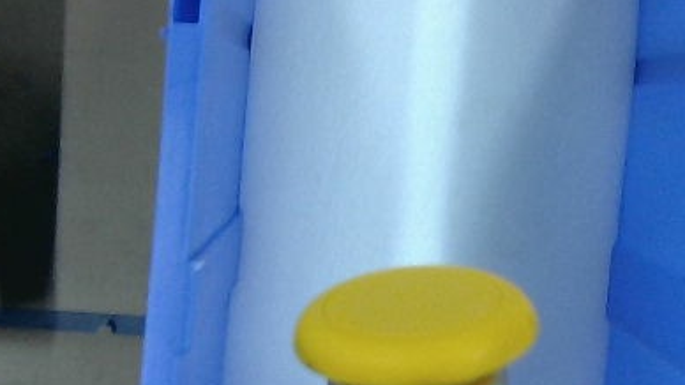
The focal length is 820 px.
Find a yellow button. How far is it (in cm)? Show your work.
Pixel: (412, 332)
Edges: (295, 345), (537, 319)
Size in the image = √((537 - 295)² + (345 - 319)²) = 243 px
True size ≈ 4.4 cm
Distance = focal length × true size / size in the image = 820 × 4.4 / 243 = 14.8 cm
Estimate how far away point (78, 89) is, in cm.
39.3
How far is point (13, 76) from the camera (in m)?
0.391
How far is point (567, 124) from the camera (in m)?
0.373
